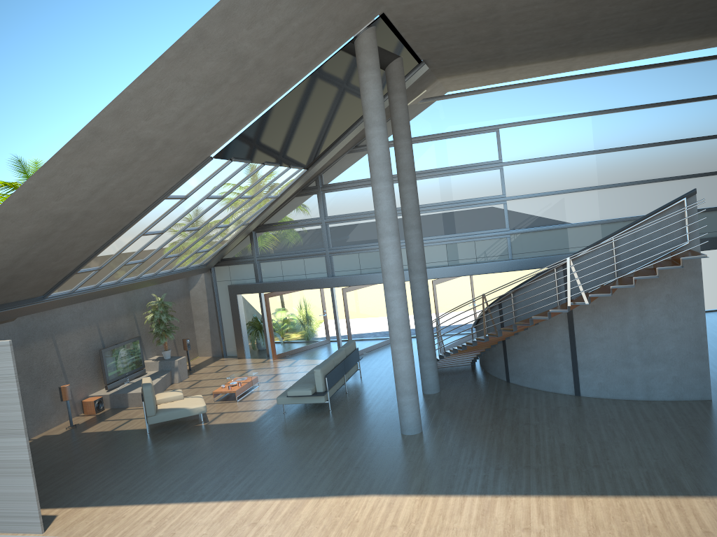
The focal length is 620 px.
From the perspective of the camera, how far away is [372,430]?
36.8ft

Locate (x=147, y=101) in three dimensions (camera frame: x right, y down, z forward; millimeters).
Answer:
(-2749, -2174, 8085)

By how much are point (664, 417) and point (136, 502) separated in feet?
27.7

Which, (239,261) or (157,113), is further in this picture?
(239,261)

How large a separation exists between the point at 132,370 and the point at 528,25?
12.5m

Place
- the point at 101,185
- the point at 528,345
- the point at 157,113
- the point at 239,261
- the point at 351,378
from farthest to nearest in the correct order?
1. the point at 239,261
2. the point at 351,378
3. the point at 528,345
4. the point at 101,185
5. the point at 157,113

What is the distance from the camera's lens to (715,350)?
13.6 metres

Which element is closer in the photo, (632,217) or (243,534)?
(243,534)

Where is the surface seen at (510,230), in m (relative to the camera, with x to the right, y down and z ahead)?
(3.96, -1.00, 16.21)

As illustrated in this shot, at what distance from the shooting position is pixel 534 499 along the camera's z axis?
26.0 ft

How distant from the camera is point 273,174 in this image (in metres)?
14.5

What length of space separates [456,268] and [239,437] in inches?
290

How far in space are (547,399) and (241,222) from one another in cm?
914

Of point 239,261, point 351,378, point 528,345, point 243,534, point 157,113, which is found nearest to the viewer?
point 243,534

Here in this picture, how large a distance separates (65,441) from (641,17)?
47.6 ft

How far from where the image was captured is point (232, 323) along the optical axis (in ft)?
63.4

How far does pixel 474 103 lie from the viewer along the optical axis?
16046 millimetres

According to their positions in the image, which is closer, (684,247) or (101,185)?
(101,185)

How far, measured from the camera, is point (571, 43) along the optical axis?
13.8 m

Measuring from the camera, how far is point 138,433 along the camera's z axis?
41.7 feet

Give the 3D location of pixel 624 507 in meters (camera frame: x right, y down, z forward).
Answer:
(3.19, 2.88, 7.47)

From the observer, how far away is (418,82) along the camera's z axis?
15117 mm

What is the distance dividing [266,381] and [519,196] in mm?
8028
